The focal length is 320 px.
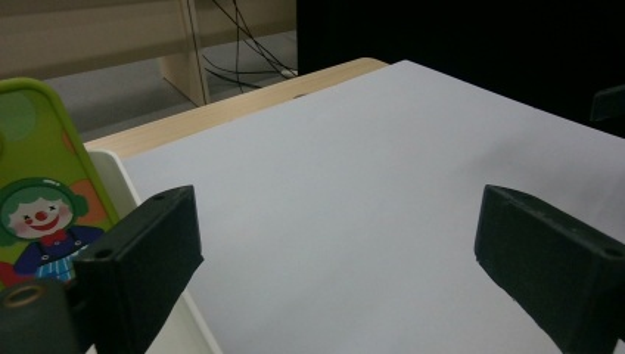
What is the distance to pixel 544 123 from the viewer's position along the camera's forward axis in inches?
18.50

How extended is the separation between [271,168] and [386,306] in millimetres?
191

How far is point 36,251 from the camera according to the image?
198 millimetres

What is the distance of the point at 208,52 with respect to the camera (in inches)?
90.55

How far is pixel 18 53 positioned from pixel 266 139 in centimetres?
136.8

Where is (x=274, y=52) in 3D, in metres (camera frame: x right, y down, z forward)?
(-0.272, -0.923, 2.354)

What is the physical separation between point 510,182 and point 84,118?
1.98 meters

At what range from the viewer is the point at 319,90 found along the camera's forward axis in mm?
564

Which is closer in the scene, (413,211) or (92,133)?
(413,211)

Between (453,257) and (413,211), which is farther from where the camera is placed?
(413,211)

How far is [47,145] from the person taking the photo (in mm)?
192

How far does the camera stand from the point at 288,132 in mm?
424

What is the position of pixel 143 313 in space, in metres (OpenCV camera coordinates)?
(-0.035, 0.028, 0.067)

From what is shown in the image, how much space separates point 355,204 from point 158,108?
5.818 ft

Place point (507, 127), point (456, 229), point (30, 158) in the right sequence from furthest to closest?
1. point (507, 127)
2. point (456, 229)
3. point (30, 158)

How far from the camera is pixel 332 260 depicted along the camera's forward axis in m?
0.27

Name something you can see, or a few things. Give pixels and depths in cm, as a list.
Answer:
- case (42,192): 19.5 cm

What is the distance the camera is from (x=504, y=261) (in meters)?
0.08
